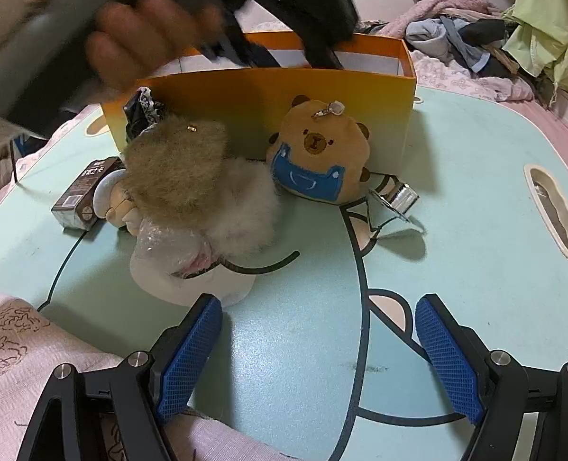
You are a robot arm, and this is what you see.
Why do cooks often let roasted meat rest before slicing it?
Resting helps the meat hold on to more of its juices when it is cut.

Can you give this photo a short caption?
Grippers over a cluttered pale green table

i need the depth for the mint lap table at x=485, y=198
Roughly 15 centimeters.

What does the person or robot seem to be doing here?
It looks like small items are being moved between the table and an orange-and-yellow box.

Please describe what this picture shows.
Two grippers, one with a hand on it, are at a pale green table holding a bear-shaped pouch, fluffy items, a small box and an orange-and-yellow container, with a heap of clothes behind.

